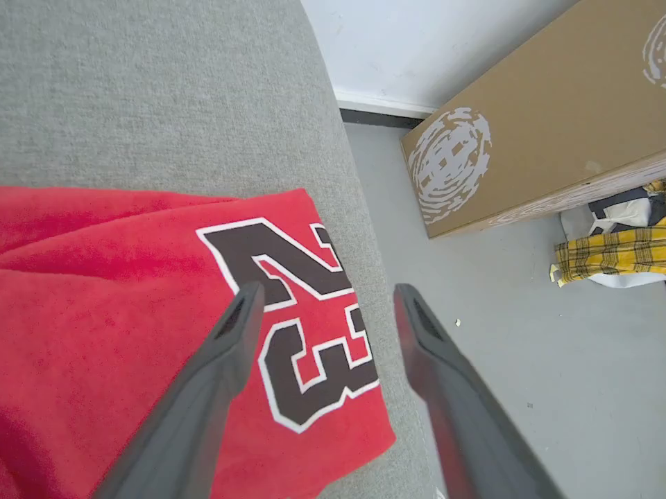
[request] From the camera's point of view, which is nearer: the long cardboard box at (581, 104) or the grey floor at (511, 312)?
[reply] The long cardboard box is nearer the lens.
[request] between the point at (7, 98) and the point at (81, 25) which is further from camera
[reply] The point at (81, 25).
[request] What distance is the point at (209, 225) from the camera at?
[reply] That's 140mm.
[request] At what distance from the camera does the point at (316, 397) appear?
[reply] 140mm from the camera.
